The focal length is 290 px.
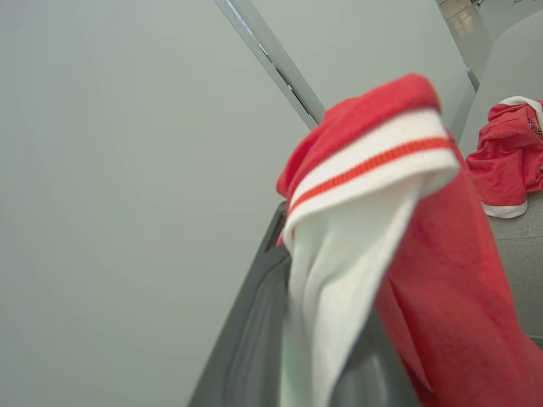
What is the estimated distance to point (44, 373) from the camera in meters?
0.385

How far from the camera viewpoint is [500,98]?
626 millimetres

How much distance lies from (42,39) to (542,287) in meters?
0.803

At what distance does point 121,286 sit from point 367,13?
0.999 metres

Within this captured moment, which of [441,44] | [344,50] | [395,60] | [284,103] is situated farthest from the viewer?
[441,44]

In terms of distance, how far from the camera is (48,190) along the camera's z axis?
398 millimetres

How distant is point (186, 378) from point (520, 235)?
573mm

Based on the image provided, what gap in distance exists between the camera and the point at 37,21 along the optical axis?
0.398 meters

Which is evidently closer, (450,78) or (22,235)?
(22,235)

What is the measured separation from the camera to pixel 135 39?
1.547 ft

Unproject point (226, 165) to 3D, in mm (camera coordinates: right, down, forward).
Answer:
(-84, -74, 553)

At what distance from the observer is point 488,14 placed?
2461 millimetres

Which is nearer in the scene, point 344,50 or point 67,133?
point 67,133

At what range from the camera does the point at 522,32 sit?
31.36 inches

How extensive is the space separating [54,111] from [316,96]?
53.8 centimetres

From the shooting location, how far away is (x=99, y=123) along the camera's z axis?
437mm

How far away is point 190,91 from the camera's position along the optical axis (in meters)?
0.520

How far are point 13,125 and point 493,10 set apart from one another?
3704 millimetres

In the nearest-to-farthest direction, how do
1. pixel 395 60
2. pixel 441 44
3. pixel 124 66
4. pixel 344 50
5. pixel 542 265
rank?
pixel 542 265 < pixel 124 66 < pixel 344 50 < pixel 395 60 < pixel 441 44

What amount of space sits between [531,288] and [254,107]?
58.0cm

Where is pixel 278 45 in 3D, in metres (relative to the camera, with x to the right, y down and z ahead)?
(0.016, -0.363, 0.636)

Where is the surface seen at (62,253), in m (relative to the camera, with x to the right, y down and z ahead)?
(-0.283, 0.068, 0.404)

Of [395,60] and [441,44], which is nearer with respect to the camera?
[395,60]
